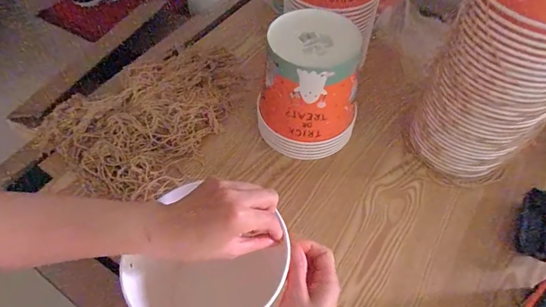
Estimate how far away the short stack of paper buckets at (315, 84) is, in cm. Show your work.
Endpoints: (319, 9), (300, 160)
Physical span ≈ 23.3 cm
Span in the image = √((319 − 300)² + (160 − 9)²) = 152 px
Focal length ≈ 350 px
Depth = focal length × physical span / span in the image = 350 × 23.3 / 152 = 53.7 cm
